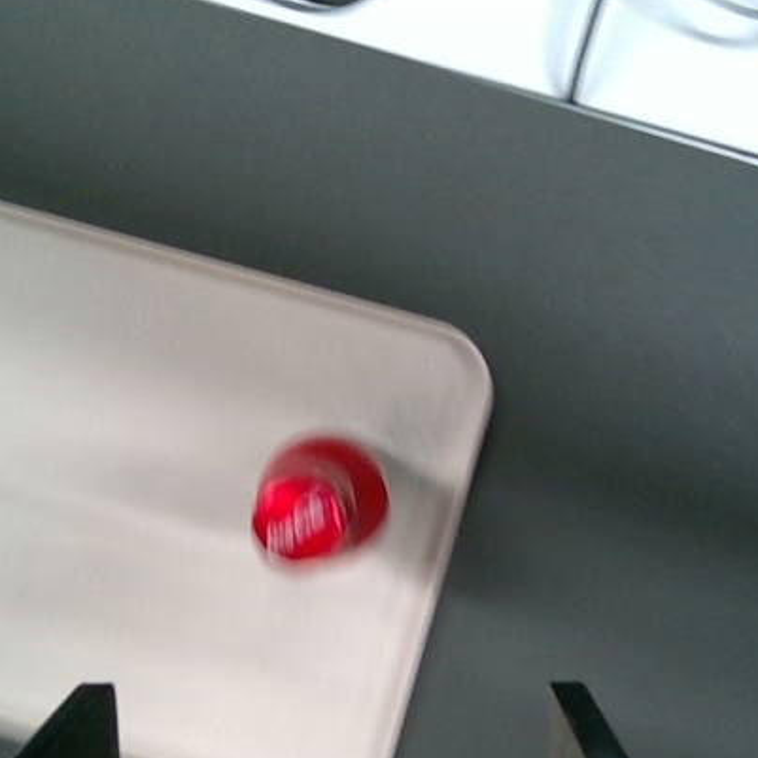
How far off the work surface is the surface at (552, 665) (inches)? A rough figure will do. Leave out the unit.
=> 0
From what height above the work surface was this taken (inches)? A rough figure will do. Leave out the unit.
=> 15
